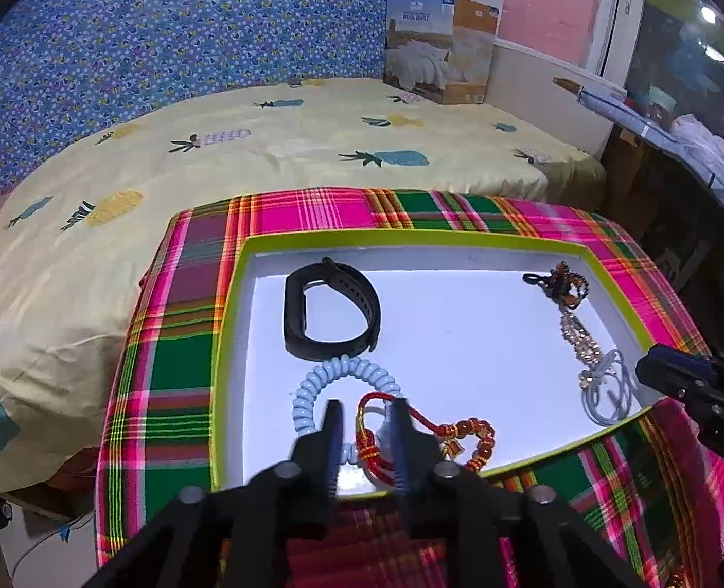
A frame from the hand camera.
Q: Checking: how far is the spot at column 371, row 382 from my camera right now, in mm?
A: 157 millimetres.
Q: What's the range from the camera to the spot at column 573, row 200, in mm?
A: 782 millimetres.
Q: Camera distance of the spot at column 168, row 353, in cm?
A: 15.8 centimetres.
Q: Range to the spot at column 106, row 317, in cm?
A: 26.1 centimetres.
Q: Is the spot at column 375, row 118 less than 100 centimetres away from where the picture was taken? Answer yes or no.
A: Yes.
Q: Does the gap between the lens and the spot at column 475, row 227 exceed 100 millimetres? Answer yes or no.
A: Yes.
